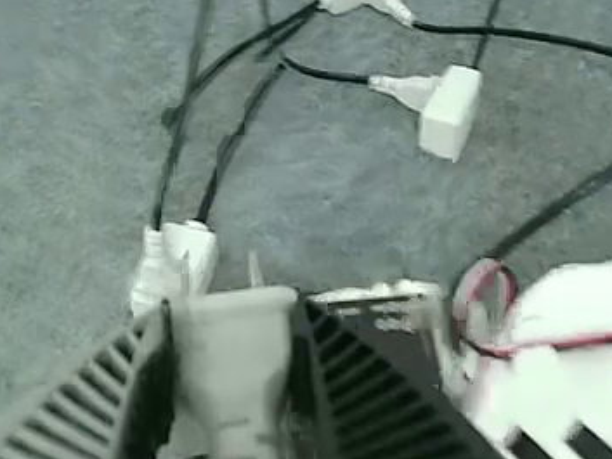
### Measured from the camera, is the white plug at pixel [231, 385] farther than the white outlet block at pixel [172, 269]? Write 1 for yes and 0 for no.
0

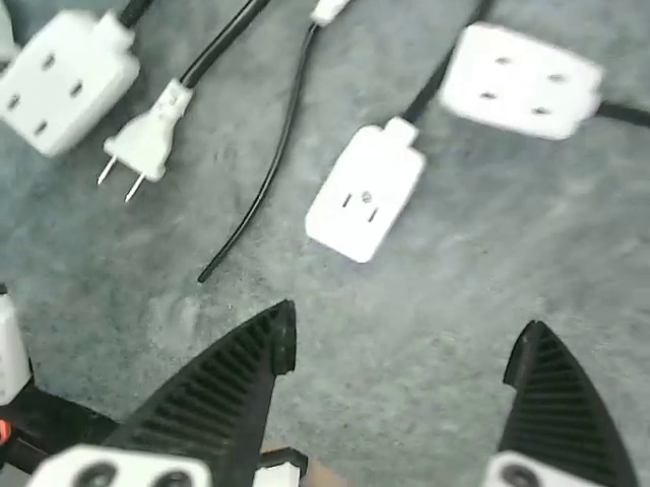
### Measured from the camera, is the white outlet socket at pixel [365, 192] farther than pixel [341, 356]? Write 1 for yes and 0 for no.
0

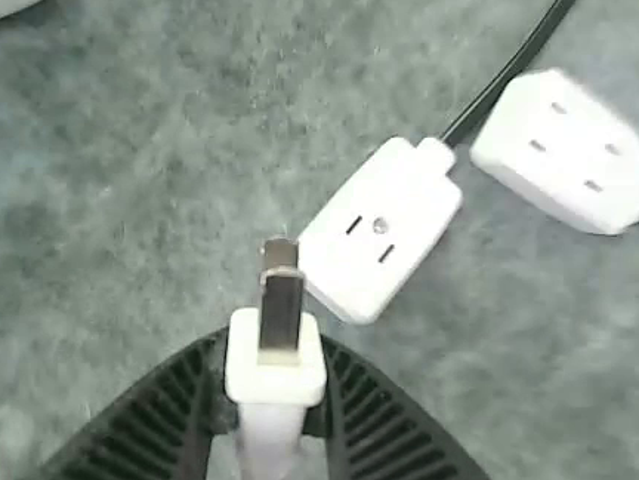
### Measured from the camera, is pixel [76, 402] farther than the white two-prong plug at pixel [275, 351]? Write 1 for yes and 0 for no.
1

